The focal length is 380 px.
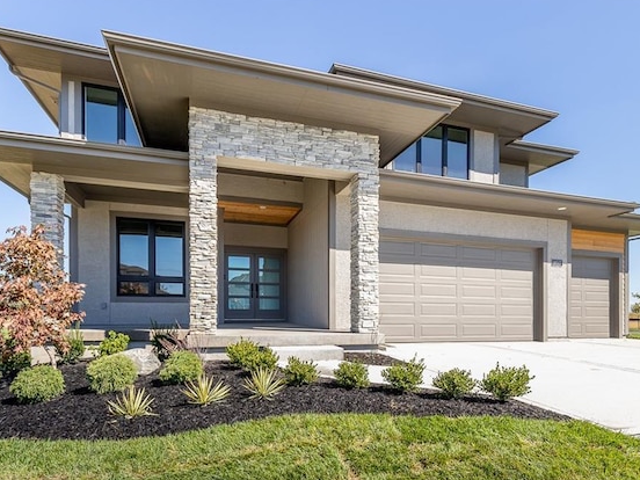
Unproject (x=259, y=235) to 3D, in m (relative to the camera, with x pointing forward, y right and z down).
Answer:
(13.40, -2.17, -0.15)

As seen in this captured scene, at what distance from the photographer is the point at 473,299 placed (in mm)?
11071

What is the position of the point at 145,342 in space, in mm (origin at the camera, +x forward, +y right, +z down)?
(7973, -3710, 2176)

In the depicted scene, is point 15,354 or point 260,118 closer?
point 15,354

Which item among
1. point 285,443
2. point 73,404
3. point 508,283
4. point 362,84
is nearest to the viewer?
point 285,443

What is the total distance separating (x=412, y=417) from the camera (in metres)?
4.06

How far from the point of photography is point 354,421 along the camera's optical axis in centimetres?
386

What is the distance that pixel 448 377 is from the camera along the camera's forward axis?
4796mm

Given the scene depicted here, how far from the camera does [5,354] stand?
508 cm

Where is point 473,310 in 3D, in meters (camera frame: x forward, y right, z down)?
(11.06, 4.39, 2.01)

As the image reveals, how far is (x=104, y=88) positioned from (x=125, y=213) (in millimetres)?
3388

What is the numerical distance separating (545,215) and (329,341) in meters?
8.42

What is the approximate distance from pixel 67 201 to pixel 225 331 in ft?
17.9

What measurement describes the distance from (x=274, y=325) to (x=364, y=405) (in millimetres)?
6743

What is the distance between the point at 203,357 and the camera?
20.8ft

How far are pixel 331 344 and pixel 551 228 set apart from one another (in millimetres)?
8578

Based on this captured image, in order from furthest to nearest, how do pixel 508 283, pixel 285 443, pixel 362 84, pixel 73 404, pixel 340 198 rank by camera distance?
pixel 508 283, pixel 340 198, pixel 362 84, pixel 73 404, pixel 285 443

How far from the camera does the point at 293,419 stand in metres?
3.89

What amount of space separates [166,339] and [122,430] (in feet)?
10.1

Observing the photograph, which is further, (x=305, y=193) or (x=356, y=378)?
(x=305, y=193)

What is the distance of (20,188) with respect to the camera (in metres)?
9.63

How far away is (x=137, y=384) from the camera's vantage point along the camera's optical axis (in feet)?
16.6
